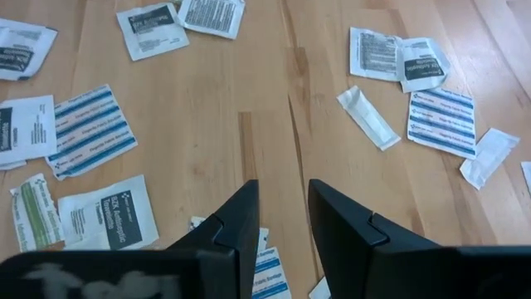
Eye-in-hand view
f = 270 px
Would the left-right distance between the thin green-striped packet at pixel (x=37, y=223) and the blue-striped strip at pixel (x=416, y=104) start shrinking if the thin green-striped packet at pixel (x=37, y=223) rolled toward the left of the picture? Answer in JSON.
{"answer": "no"}
If a cover slid in from the right edge of the image, would the blue-striped strip at pixel (x=416, y=104) be hidden before or after the thin green-striped packet at pixel (x=37, y=223)? Answer in JSON.
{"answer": "before"}
